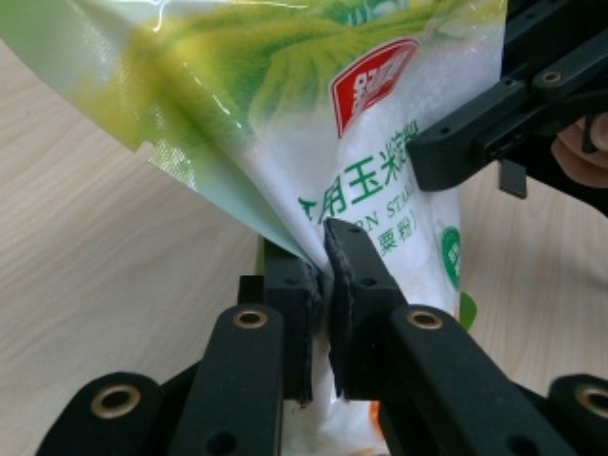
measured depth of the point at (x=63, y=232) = 19.9 cm
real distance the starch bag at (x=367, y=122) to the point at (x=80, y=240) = 16.2 cm
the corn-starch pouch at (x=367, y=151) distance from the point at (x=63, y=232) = 16.7 cm
